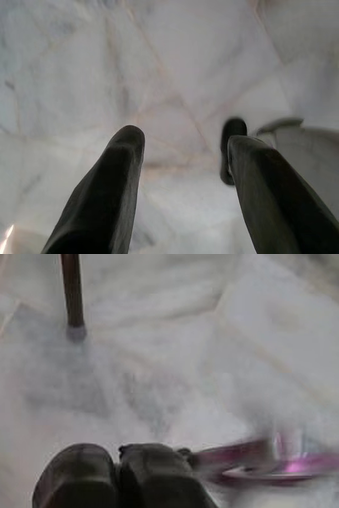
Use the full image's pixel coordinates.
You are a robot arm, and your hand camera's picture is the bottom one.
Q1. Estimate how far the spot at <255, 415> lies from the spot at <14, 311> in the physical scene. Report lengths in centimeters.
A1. approx. 36.5 centimeters

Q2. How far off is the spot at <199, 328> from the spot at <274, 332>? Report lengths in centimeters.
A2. approx. 10.3 centimeters

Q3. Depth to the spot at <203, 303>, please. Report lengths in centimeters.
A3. approx. 73.0 centimeters

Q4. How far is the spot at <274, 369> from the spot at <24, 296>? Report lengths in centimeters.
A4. approx. 36.4 centimeters

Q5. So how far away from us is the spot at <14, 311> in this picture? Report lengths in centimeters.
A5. approx. 69.7 centimeters

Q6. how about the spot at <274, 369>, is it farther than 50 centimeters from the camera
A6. yes

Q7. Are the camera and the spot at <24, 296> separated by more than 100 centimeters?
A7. no

